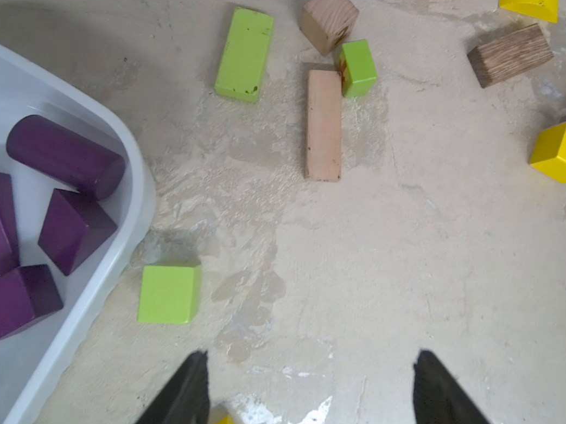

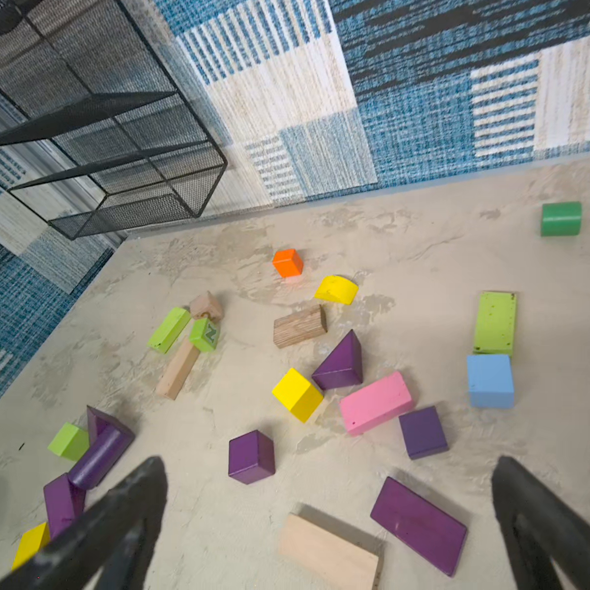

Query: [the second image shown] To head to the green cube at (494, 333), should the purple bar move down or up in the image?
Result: up
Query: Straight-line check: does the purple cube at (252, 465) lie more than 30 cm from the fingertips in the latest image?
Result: no
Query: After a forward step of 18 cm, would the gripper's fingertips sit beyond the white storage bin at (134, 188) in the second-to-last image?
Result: yes
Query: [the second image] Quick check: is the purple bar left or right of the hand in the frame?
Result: right
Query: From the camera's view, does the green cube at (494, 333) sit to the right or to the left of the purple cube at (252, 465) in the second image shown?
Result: right
